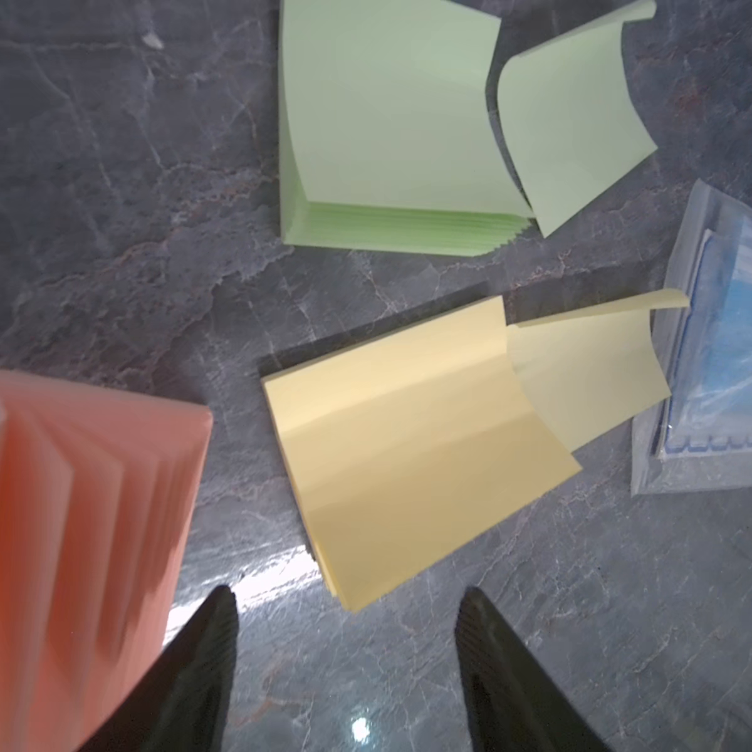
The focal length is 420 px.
how do i move the hand so it points straight at the green page seen at (575, 150), left/right and up/down
No need to be exact. Answer: Right by 10 cm; up by 9 cm.
